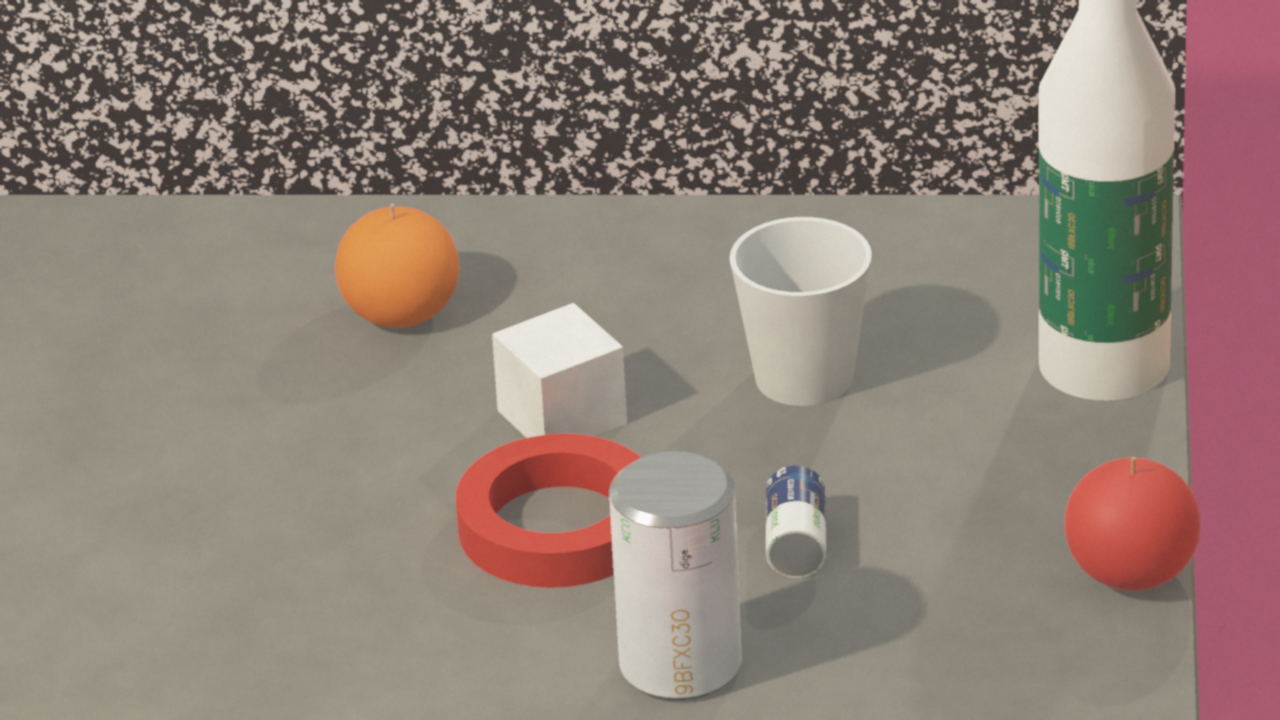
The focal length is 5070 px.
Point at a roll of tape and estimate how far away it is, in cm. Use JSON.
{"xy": [527, 475], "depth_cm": 286.2}
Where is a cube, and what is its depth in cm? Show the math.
Location: (560, 375)
Edge pixels: (495, 376), (623, 367)
Size in the image = sqrt((623 - 495)^2 + (376 - 367)^2) = 128 px
Physical size ≈ 7.6 cm
Distance from the camera = focal length * physical size / size in the image = 5070 * 7.6 / 128 = 301.0 cm
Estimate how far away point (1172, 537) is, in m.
2.731
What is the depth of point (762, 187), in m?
3.484
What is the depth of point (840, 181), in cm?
347.7
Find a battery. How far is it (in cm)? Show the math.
Location: (795, 522)
Edge pixels: (766, 522), (825, 522)
Size in the image = 825 - 766 = 59 px
Physical size ≈ 3.2 cm
Distance from the camera = focal length * physical size / size in the image = 5070 * 3.2 / 59 = 275.0 cm
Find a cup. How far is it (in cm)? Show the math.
Location: (802, 306)
Edge pixels: (792, 218), (829, 400)
Size in the image = sqrt((829 - 792)^2 + (400 - 218)^2) = 186 px
Physical size ≈ 10.8 cm
Distance from the camera = focal length * physical size / size in the image = 5070 * 10.8 / 186 = 294.4 cm
